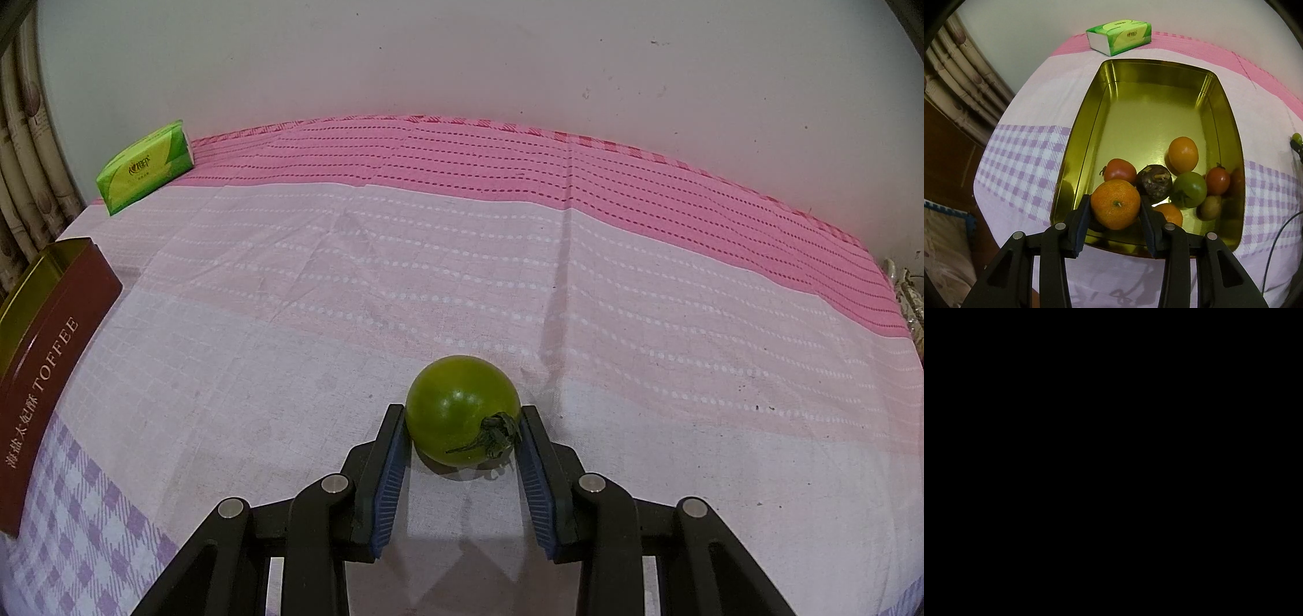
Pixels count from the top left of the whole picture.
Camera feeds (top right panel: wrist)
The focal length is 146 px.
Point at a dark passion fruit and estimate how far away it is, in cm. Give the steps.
Location: (1155, 181)
Edges: (1145, 166), (1165, 199)
Apparent span = √((1165 - 1145)² + (199 - 166)²) = 39 px
Actual span ≈ 3.7 cm
Depth = focal length × actual span / apparent span = 146 × 3.7 / 39 = 13.9 cm
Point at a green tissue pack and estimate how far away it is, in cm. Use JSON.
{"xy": [1119, 35], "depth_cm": 22.8}
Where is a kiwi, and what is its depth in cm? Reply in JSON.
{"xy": [1211, 207], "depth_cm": 11.9}
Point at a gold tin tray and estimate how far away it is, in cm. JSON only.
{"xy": [1076, 133], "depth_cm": 14.7}
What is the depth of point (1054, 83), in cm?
25.7
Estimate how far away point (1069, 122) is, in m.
0.207
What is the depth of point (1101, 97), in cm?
20.2
